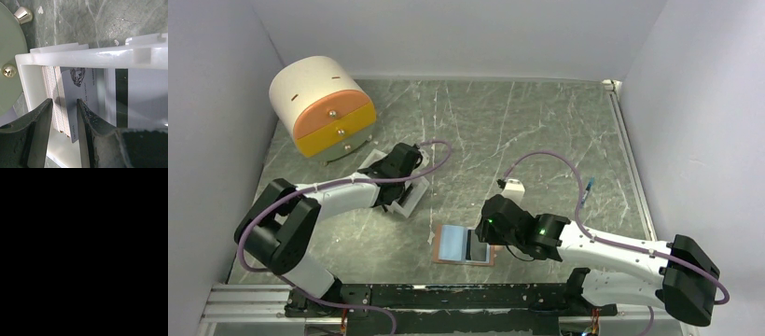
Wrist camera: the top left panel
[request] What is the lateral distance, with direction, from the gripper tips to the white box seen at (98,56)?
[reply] Right by 1.6 cm
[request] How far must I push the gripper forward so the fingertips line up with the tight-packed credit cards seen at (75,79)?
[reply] Around 1.0 cm
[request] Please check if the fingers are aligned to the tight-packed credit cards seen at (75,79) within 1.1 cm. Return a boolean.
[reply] False
